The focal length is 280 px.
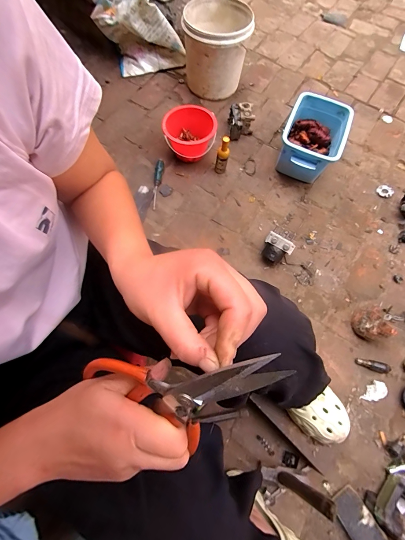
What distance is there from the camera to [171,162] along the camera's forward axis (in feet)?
3.332

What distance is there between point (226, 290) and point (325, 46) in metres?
1.710

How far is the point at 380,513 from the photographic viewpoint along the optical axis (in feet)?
2.123

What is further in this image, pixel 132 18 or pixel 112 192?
pixel 132 18

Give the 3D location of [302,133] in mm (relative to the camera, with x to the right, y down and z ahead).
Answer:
(370, -510, 1000)

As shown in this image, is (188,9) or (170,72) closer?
(188,9)

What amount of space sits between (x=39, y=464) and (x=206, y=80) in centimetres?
124.0

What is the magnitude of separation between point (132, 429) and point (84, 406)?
0.142 ft

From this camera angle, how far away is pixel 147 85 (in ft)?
3.722

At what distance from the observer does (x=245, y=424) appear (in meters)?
0.738

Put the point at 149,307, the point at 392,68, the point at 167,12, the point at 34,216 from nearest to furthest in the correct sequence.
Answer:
the point at 149,307, the point at 34,216, the point at 167,12, the point at 392,68

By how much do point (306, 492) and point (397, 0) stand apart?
7.670 ft

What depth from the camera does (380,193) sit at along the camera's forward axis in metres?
1.005

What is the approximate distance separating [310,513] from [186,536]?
55.5cm

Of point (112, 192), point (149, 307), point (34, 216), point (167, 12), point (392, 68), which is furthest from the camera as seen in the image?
point (392, 68)

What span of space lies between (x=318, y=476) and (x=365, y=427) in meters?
0.171

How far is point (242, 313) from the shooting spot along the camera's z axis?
18.4 centimetres

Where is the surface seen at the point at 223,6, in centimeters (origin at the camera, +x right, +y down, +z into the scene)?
(8.4, -104.2, 101.4)

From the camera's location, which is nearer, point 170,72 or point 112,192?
point 112,192

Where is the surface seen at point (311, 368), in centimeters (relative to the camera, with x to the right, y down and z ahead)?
(11.5, 10.2, 30.5)

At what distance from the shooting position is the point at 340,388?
769mm

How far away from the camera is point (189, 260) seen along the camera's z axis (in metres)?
0.199

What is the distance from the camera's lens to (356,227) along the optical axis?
0.950m
